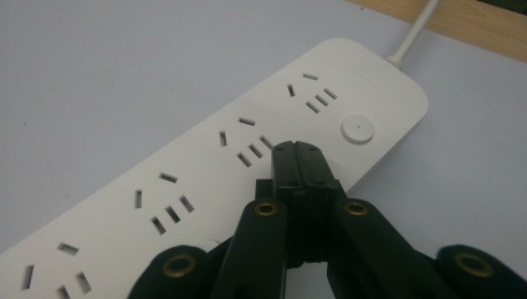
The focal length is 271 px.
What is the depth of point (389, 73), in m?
0.141
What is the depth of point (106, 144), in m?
0.153
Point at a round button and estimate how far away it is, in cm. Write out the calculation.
Location: (359, 129)
Edge pixels: (342, 126), (373, 133)
Size in pixels = √((373 - 342)² + (133 - 126)²) = 32 px
Real size ≈ 1.4 cm
Distance from the camera = focal length × real size / size in pixels = 271 × 1.4 / 32 = 11.9 cm
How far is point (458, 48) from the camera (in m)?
0.195
